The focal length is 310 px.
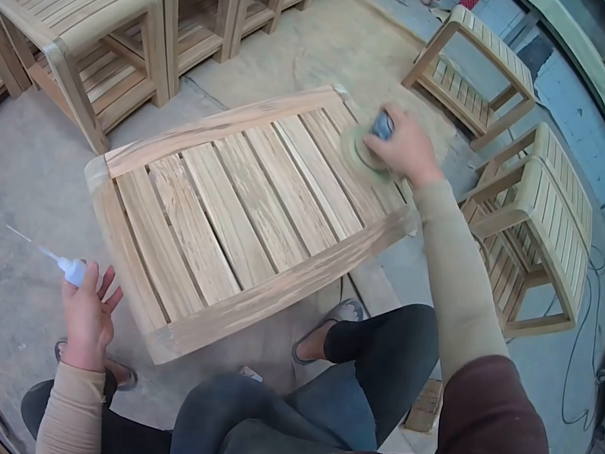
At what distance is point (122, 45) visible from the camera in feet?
2.473

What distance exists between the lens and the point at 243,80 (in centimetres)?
103.8

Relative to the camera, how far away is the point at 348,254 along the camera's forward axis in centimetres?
45.2

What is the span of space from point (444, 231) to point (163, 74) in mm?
838

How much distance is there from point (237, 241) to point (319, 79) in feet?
3.168

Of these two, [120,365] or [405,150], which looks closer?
[405,150]

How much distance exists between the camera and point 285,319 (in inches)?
33.00

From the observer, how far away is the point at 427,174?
37.6 centimetres

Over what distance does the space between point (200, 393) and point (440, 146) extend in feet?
4.260

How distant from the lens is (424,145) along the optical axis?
1.326 feet

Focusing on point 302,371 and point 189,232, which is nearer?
point 189,232

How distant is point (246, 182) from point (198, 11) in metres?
0.954

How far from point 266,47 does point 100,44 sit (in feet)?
2.170

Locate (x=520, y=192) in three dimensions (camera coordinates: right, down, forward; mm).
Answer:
(641, -83, 731)

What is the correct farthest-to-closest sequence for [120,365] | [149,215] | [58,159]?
1. [58,159]
2. [120,365]
3. [149,215]

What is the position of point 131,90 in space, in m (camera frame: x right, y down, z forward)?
(-0.487, -0.398, 0.735)

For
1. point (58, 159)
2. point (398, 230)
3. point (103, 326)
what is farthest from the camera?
point (58, 159)

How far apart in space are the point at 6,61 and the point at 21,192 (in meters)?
0.488

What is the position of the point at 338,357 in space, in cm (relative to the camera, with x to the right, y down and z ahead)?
(8.6, 28.0, 62.2)

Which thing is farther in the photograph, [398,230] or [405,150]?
[398,230]

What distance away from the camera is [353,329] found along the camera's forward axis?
0.599 metres

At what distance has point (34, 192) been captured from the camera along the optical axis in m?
0.681

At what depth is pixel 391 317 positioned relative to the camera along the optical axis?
0.515 meters
